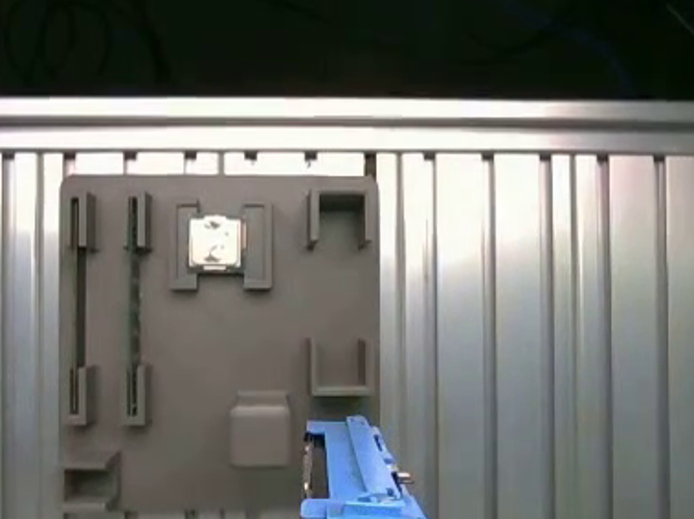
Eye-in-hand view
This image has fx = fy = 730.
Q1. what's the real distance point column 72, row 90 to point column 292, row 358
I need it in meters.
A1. 1.014

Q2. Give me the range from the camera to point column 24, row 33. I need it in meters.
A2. 1.293

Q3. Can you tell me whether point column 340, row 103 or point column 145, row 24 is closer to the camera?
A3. point column 340, row 103

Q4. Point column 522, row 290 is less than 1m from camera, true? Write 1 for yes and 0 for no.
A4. 1

